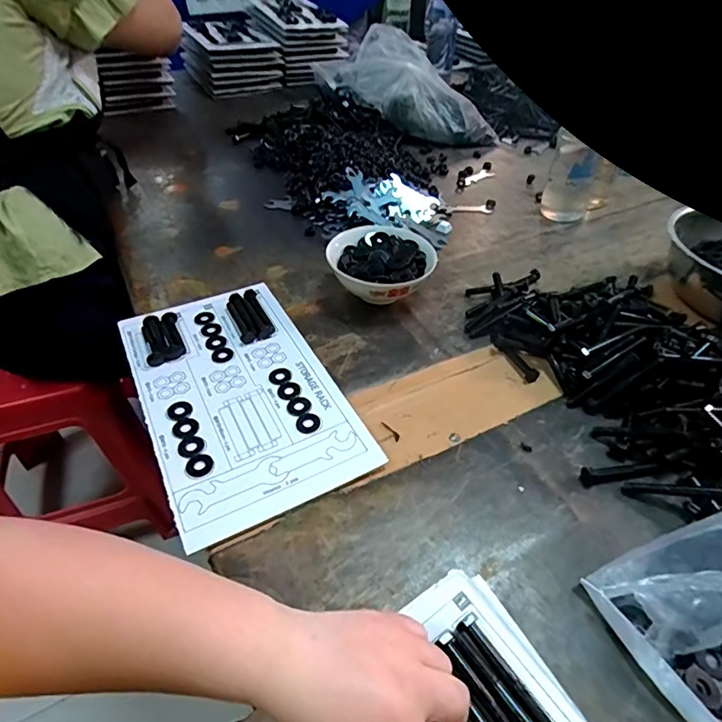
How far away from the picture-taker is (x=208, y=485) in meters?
0.437

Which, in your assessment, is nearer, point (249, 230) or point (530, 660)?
point (530, 660)

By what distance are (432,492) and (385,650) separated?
181mm

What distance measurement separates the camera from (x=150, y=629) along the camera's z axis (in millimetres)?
244

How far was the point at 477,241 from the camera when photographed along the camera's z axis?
77.5 cm

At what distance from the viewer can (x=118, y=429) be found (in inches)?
37.31

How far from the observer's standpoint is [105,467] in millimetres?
1327

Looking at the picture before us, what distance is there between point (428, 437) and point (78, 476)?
1.179 m

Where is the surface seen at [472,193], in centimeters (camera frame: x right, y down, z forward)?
(21.1, -31.7, 92.0)

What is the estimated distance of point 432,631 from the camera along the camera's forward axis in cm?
33.9

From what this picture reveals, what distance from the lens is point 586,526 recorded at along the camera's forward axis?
1.376ft

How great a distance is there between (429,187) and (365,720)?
84.3 centimetres

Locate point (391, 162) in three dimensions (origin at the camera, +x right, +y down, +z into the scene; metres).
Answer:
(0.059, -0.386, 0.946)

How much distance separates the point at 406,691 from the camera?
0.849ft

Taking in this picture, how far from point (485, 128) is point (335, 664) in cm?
109.6

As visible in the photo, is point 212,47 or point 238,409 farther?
point 212,47

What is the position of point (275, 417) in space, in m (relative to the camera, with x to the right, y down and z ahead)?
(-0.088, 0.058, 0.496)

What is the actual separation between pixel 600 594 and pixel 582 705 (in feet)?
0.246

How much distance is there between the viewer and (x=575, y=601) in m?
0.379

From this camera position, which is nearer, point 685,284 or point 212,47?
point 685,284

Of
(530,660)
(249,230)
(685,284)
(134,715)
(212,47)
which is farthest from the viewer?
(212,47)

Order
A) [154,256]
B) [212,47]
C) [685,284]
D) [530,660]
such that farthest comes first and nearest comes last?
[212,47] → [154,256] → [685,284] → [530,660]

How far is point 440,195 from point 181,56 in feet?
3.199
